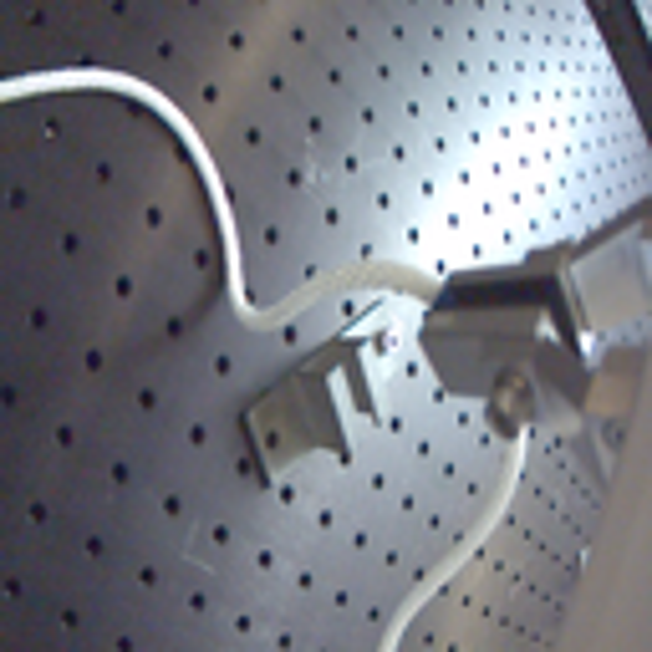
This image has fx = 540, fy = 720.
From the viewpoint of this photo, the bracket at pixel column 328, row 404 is 0.223 meters away.
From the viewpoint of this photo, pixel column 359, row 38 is 0.265 meters away.
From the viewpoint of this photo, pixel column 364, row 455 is 0.265 meters away.
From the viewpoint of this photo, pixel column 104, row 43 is 0.189 meters away.
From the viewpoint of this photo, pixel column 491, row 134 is 0.331 meters away.
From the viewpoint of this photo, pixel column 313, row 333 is 0.247 meters away.
